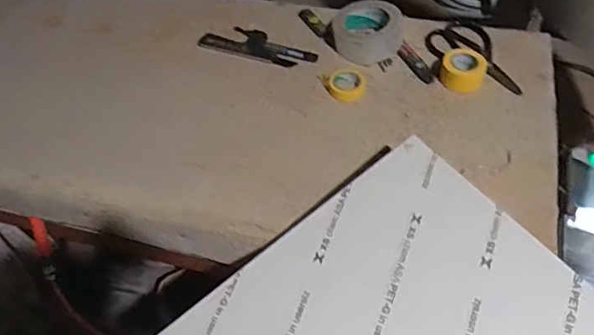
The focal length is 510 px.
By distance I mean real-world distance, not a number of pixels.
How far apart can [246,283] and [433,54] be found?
52.5 cm

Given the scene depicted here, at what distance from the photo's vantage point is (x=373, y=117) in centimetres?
77.4

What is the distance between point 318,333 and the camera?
0.56 m

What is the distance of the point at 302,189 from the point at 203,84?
0.928 feet

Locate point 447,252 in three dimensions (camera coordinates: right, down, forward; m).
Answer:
(0.169, 0.094, 0.571)

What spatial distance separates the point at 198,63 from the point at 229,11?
0.13 m

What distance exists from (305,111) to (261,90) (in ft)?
0.29

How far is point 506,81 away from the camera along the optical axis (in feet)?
2.58

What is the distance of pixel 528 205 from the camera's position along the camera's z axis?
26.25 inches

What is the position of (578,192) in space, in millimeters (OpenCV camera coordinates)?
(629, 55, 1136)

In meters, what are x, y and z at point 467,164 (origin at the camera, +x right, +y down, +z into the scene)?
(0.236, -0.004, 0.708)

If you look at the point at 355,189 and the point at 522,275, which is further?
the point at 355,189

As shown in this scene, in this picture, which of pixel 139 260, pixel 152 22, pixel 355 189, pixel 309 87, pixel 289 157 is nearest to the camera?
pixel 355 189

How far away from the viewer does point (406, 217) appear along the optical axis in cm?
60.2

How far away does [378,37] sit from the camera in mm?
847

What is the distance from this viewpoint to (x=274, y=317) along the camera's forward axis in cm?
57.3

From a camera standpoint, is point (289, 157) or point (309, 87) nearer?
point (289, 157)

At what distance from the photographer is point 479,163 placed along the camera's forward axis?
707 millimetres

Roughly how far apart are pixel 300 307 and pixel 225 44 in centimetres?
50.6

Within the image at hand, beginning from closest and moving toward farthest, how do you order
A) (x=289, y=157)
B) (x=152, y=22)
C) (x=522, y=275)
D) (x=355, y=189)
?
1. (x=522, y=275)
2. (x=355, y=189)
3. (x=289, y=157)
4. (x=152, y=22)

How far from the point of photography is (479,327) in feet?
1.72

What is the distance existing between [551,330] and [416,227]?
171 millimetres
